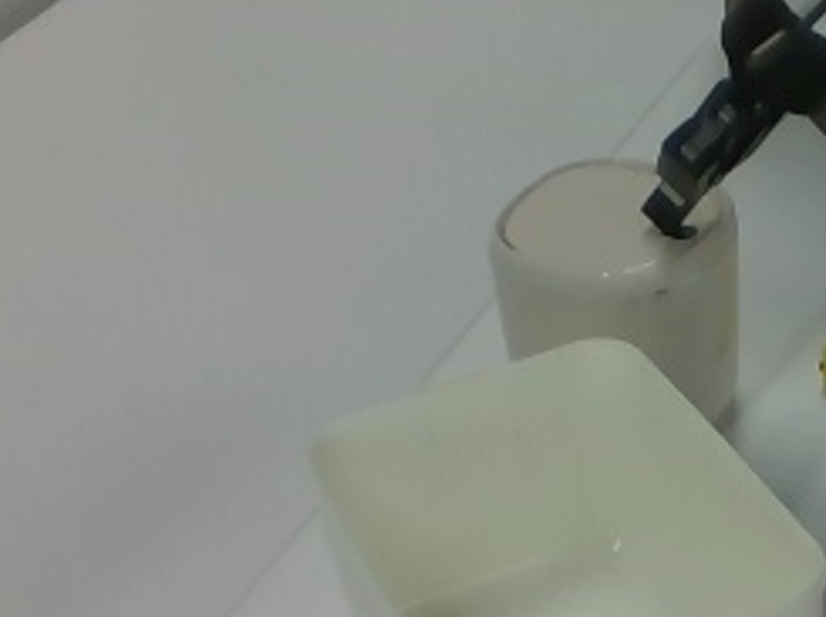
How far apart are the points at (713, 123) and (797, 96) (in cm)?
4.7
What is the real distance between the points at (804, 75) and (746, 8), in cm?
4.5
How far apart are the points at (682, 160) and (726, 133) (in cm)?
2.7
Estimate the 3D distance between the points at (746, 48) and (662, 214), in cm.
13.6
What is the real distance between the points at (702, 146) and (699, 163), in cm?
1.0
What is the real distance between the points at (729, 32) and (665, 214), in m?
0.129
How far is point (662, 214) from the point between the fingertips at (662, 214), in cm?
1.7
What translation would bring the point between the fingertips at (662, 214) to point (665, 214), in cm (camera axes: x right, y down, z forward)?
0.2, 0.2, -2.0
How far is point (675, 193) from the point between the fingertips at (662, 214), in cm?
3.0
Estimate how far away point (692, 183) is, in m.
1.079
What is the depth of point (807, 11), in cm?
100.5
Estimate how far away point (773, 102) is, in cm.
105.2
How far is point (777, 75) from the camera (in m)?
1.040
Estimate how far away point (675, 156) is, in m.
1.066
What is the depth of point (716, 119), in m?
1.064
